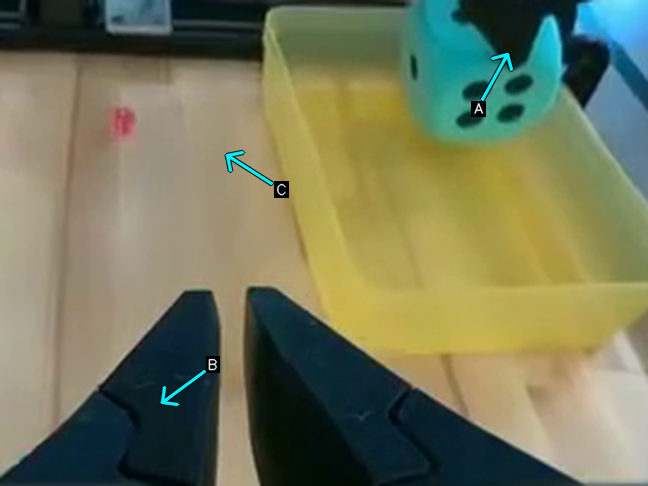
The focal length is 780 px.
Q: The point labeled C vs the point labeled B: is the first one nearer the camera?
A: No
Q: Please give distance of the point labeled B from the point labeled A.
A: 42.8 centimetres
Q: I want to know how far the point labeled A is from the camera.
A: 46.6 centimetres
